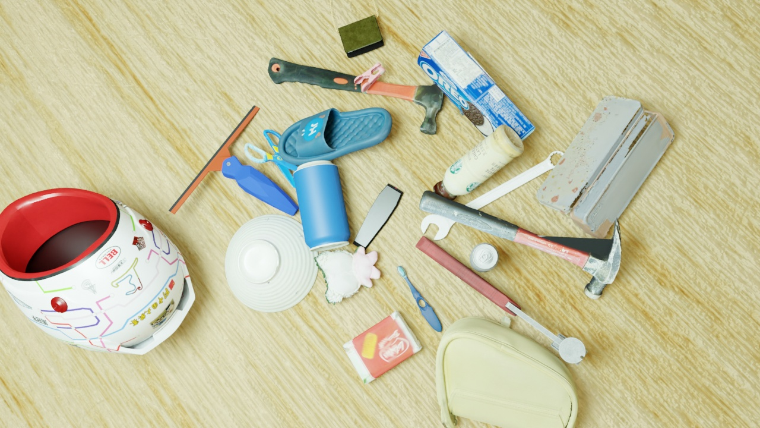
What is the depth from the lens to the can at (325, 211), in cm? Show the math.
Edges: (313, 160), (330, 249)
True size across the line of sight ≈ 15.5 cm
Size in pixels = √((330 − 313)² + (249 − 160)²) = 91 px
Focal length ≈ 540 px
Distance = focal length × true size / size in pixels = 540 × 15.5 / 91 = 92.0 cm
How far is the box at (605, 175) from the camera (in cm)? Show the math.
Edges: (653, 112), (575, 224)
True size across the line of sight ≈ 22.4 cm
Size in pixels = √((653 − 575)² + (224 − 112)²) = 136 px
Distance = focal length × true size / size in pixels = 540 × 22.4 / 136 = 88.9 cm
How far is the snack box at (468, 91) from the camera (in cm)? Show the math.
Edges: (433, 37), (525, 138)
True size across the line of sight ≈ 22.9 cm
Size in pixels = √((525 − 433)² + (138 − 37)²) = 137 px
Distance = focal length × true size / size in pixels = 540 × 22.9 / 137 = 90.3 cm
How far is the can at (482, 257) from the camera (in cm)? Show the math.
Edges: (469, 256), (498, 256)
True size across the line of sight ≈ 4.6 cm
Size in pixels = 498 − 469 = 29 px
Distance = focal length × true size / size in pixels = 540 × 4.6 / 29 = 85.7 cm
